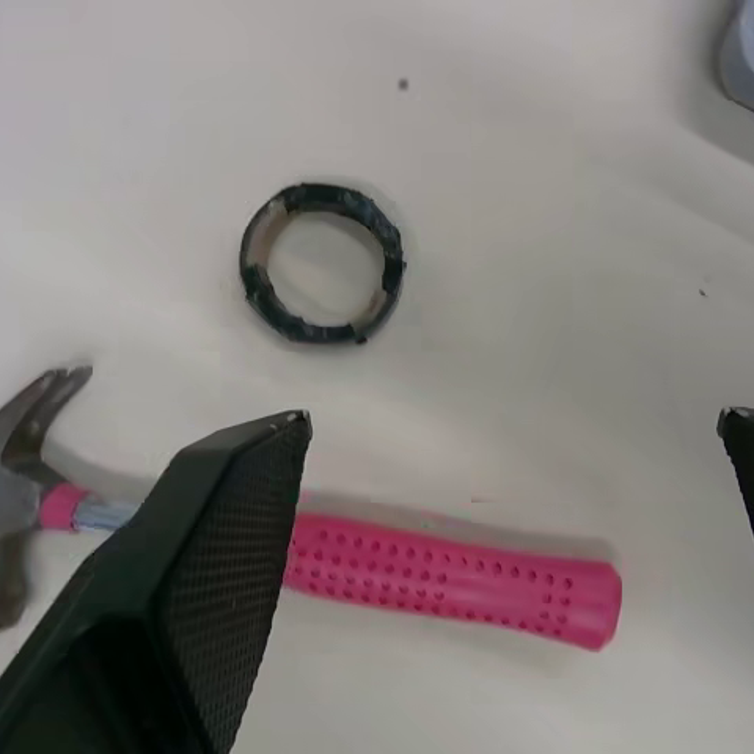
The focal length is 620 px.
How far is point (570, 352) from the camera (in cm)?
17.0
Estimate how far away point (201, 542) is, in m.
0.064
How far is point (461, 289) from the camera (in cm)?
17.0
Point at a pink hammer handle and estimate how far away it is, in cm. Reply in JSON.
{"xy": [442, 574], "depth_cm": 16.2}
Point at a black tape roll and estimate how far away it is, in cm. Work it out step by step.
Position in the image: (322, 264)
Opposite edges: (239, 263), (404, 263)
Span in the image = 404 - 239 = 165 px
True span ~ 4.4 cm
Distance from the camera = focal length * true span / span in the image = 620 * 4.4 / 165 = 16.5 cm
